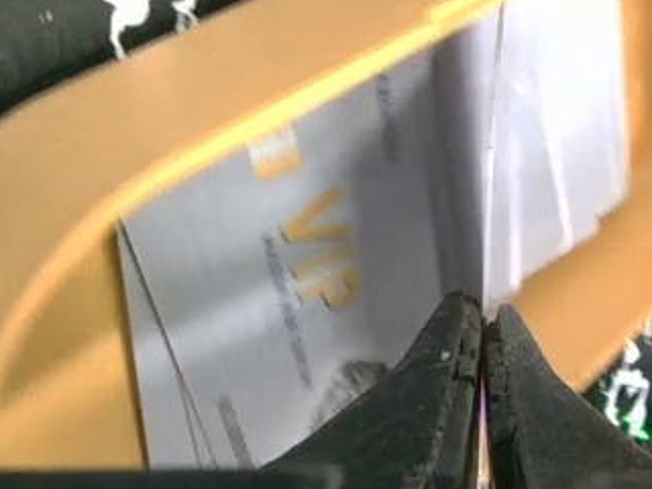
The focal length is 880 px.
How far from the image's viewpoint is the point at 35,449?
157mm

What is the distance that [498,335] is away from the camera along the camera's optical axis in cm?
11.9

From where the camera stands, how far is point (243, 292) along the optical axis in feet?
0.550

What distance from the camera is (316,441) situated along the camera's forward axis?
8.8cm

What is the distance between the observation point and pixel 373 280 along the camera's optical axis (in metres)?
0.186

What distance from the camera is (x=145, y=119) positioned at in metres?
0.119

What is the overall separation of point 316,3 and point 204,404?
3.05 inches

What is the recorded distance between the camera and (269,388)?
178 millimetres

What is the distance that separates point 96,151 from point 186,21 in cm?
4.5

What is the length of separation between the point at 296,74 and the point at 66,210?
0.112 feet

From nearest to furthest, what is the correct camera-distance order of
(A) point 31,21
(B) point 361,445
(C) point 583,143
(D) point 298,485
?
(D) point 298,485 → (B) point 361,445 → (A) point 31,21 → (C) point 583,143

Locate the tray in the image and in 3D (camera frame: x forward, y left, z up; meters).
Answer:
(53,180), at (0.115, 0.032, 0.008)

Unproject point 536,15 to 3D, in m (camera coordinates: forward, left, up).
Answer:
(0.184, -0.045, 0.049)

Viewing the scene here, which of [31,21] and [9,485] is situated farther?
[31,21]

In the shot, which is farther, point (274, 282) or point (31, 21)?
point (274, 282)

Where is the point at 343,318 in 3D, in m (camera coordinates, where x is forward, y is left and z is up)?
(0.184, -0.004, -0.015)

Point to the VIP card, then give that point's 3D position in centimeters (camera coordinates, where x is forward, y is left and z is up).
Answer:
(298,249), at (17.1, 0.4, -0.1)

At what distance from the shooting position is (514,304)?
212 millimetres

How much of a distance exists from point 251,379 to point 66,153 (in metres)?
0.071
